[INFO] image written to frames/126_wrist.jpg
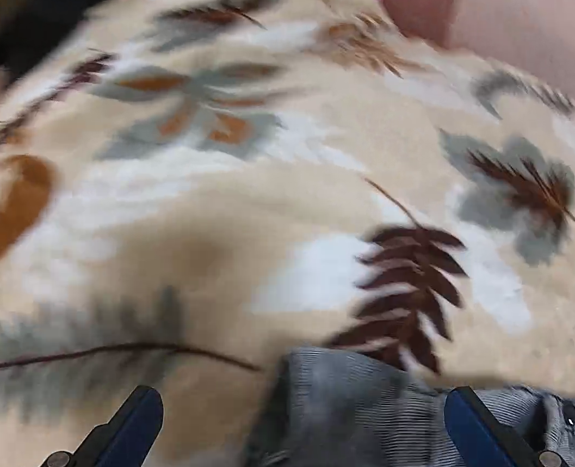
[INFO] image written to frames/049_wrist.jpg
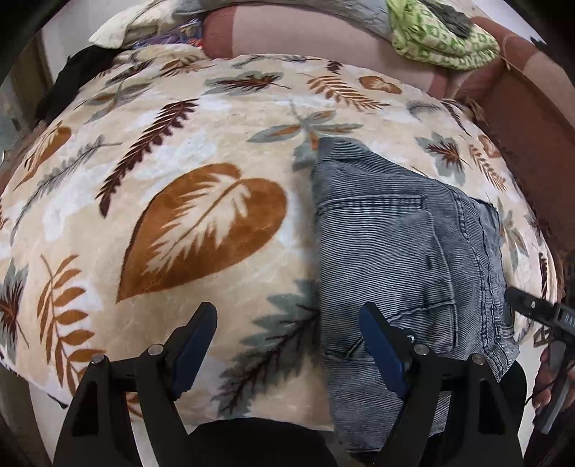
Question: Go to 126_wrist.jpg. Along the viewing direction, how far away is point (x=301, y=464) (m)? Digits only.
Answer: 0.109

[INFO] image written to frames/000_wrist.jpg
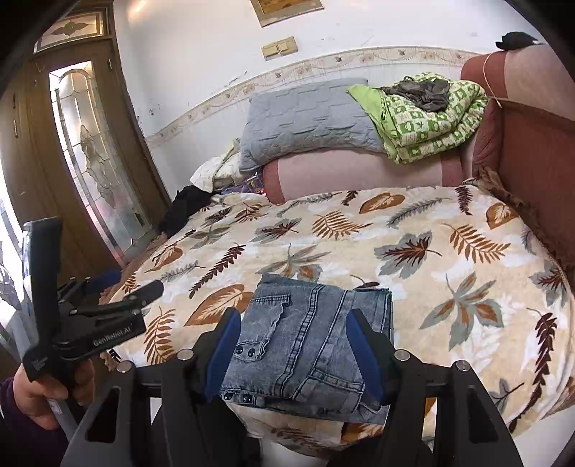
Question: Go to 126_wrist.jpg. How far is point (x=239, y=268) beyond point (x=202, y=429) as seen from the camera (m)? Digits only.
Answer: 0.039

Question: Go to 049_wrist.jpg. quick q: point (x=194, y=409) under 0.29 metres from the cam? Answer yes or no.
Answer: Yes

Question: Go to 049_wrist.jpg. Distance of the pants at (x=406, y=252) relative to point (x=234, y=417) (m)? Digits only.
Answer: 0.175

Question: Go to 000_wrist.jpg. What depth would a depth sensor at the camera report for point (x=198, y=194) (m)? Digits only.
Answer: 0.976

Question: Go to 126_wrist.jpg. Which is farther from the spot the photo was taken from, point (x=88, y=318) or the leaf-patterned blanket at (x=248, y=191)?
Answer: leaf-patterned blanket at (x=248, y=191)

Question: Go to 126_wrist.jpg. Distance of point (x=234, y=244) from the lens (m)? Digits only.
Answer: 0.164

